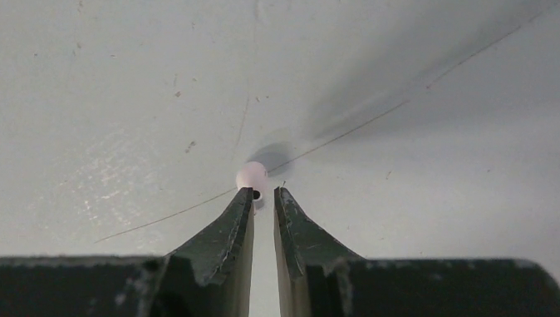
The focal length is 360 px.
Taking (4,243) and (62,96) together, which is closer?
(62,96)

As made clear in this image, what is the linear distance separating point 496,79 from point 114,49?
0.163 metres

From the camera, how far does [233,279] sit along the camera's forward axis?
0.062 m

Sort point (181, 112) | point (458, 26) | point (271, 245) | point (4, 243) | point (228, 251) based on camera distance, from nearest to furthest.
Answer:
point (228, 251) < point (458, 26) < point (181, 112) < point (271, 245) < point (4, 243)

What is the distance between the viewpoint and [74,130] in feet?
0.582

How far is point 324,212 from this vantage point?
0.596 feet

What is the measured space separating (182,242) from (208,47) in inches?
4.32

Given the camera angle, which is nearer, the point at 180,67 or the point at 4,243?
the point at 180,67

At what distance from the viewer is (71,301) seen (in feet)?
0.103

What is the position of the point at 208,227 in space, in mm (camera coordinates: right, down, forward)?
(-20, 19, 98)

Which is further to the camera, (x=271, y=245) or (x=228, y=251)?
(x=271, y=245)

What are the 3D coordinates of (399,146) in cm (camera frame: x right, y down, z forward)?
(5.3, -0.6, 16.2)

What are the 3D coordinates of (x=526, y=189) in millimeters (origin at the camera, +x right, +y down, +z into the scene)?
(110, 14, 164)

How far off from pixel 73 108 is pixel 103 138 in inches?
0.79

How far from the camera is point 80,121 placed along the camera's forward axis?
0.572ft

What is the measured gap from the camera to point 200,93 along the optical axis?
0.530ft

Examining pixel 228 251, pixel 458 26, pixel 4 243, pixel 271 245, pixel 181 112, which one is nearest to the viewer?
pixel 228 251

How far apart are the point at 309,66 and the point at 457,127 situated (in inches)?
2.71

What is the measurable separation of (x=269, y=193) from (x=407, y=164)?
0.067m

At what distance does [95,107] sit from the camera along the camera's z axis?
17.0cm

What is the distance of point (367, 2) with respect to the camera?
0.454ft

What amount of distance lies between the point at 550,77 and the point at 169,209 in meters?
0.183

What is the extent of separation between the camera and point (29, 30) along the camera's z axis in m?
0.157
